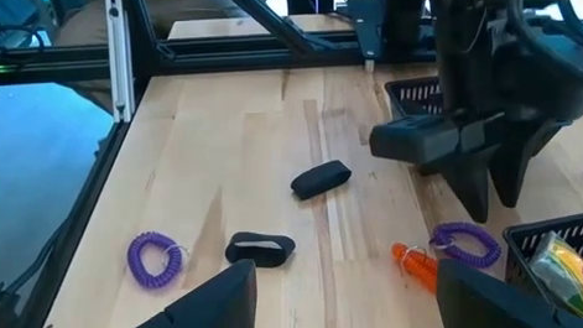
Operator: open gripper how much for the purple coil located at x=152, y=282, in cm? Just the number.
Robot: 4.5
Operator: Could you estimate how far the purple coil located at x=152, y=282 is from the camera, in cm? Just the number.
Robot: 32.4
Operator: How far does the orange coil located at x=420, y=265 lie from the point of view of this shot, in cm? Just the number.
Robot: 32.5
